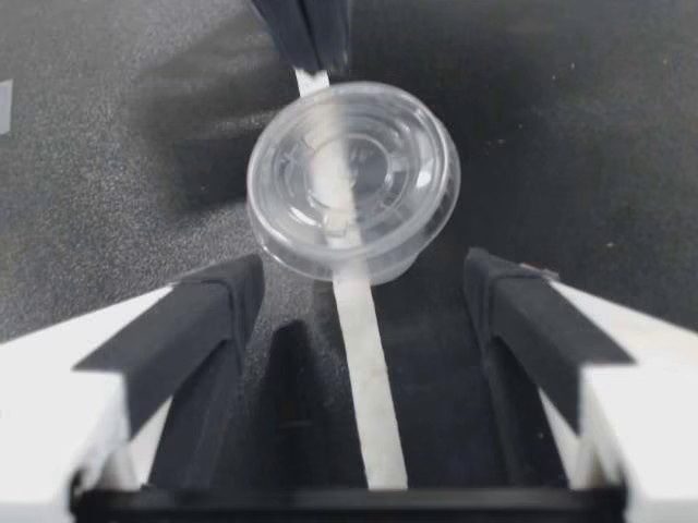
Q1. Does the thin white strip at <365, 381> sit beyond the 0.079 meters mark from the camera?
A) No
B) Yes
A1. B) Yes

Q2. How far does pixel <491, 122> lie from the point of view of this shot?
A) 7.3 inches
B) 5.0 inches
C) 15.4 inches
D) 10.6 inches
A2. A) 7.3 inches

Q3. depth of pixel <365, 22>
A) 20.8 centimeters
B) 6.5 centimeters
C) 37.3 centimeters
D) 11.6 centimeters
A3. A) 20.8 centimeters

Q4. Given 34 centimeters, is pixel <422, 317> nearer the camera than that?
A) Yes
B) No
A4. A) Yes

